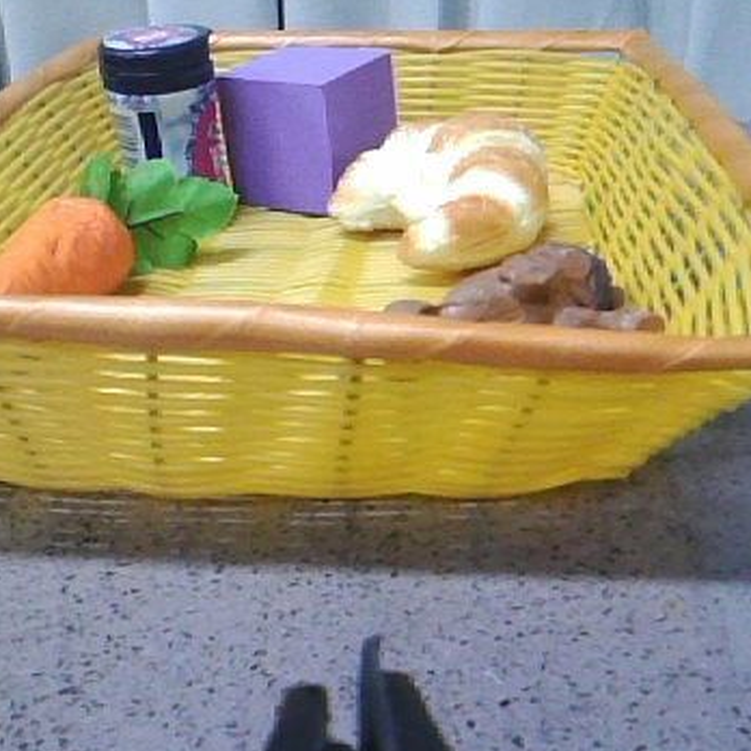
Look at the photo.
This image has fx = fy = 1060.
Query: If a vertical crop line were drawn between the purple block located at 303,108 and the carrot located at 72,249, which side, right or left, should you keep to retain the carrot?
Result: left
Query: To drag a selection box from the center of the croissant to the center of the dark-lidded jar in top-origin pixel coordinates, would the y displacement be positive or negative?
Result: negative
Query: If you cut the photo vertically between the croissant and the dark-lidded jar, would the dark-lidded jar be on the left-hand piece?
Result: yes
